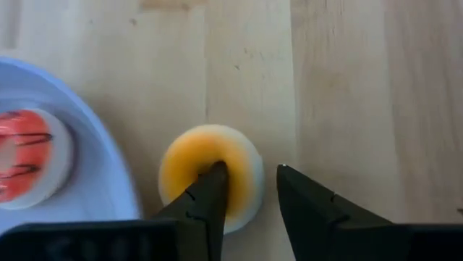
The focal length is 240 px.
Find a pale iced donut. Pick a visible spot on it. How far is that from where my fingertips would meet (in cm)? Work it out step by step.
Where the fingertips would meet: pixel (255, 174), depth ≈ 11.0 cm
Pale iced donut: pixel (36, 143), depth ≈ 11.5 cm
Ahead = object depth − fingertip depth = 11.5 − 11.0 = 0.5 cm
Right of the fingertips ≈ -10.8 cm
Down from the fingertips ≈ -1.4 cm
Straight-line distance = √(ahead² + right² + down²) = √(0.5² + (-10.8)² + (-1.4)²) = 10.9 cm
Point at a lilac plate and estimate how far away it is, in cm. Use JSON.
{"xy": [95, 198], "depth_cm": 12.0}
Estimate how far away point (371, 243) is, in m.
0.05
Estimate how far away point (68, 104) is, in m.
0.13
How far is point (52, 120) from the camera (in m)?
0.12
